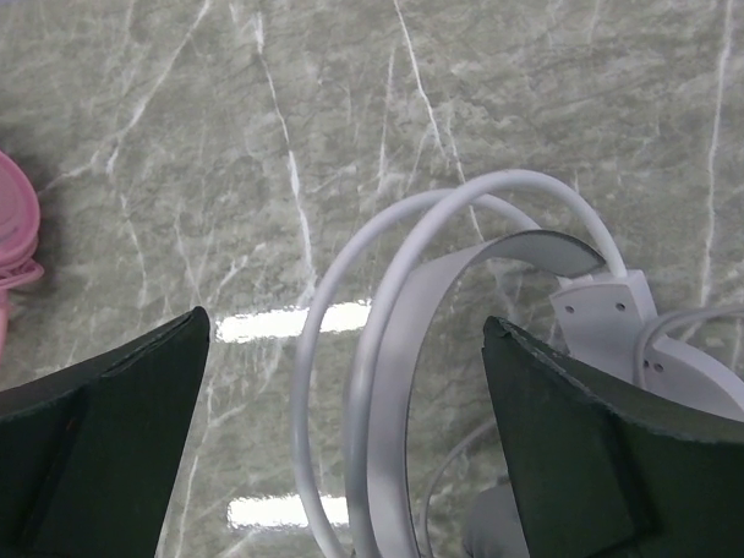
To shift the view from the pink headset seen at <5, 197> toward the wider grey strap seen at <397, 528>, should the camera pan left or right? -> right
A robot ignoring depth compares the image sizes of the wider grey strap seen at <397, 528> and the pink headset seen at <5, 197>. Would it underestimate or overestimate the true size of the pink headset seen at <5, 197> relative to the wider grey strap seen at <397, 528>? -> underestimate
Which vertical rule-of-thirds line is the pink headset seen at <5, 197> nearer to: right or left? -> left
